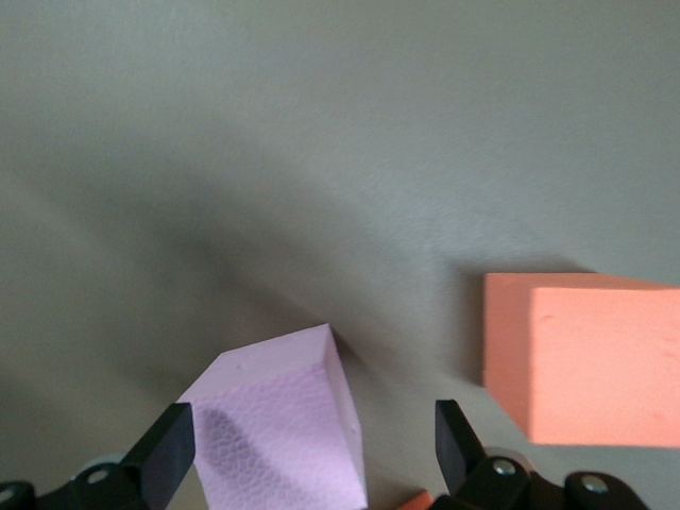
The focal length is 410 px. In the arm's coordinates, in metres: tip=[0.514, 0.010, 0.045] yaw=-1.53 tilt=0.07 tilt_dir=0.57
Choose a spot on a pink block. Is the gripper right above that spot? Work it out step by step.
Pink block: pixel (282, 431)
Where the gripper would land: (315, 406)
Error right in the picture ≈ -0.010 m
Error up in the picture ≈ 0.000 m
Picture right, in the arm's axes = (cos(yaw), sin(yaw)) = (cos(-1.53), sin(-1.53)) = (0.041, -0.999)
Picture up, in the arm's axes = (-sin(yaw), cos(yaw)) = (0.999, 0.041)
Move = error right × picture right + error up × picture up = -0.010 × (0.041, -0.999) + 0.000 × (0.999, 0.041) = (0.000, 0.010) m
New position = tip + move = (0.514, 0.010) + (0.000, 0.010) = (0.514, 0.020) m
Distance to move = √(0.000² + 0.010²) = 0.010 m
Lined up (within 0.02 m)? 0.010 < 0.02, so yes
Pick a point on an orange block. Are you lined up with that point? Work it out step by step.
Orange block: pixel (584, 356)
Where the gripper would land: (315, 406)
Error right in the picture ≈ 0.100 m
Error up in the picture ≈ 0.023 m
Picture right, in the arm's axes = (cos(yaw), sin(yaw)) = (cos(-1.53), sin(-1.53)) = (0.041, -0.999)
Picture up, in the arm's axes = (-sin(yaw), cos(yaw)) = (0.999, 0.041)
Move = error right × picture right + error up × picture up = 0.100 × (0.041, -0.999) + 0.023 × (0.999, 0.041) = (0.027, -0.099) m
New position = tip + move = (0.514, 0.010) + (0.027, -0.099) = (0.541, -0.089) m
Distance to move = √(0.027² + (-0.099)²) = 0.103 m
Lined up (within 0.02 m)? 0.103 ≥ 0.02, so no
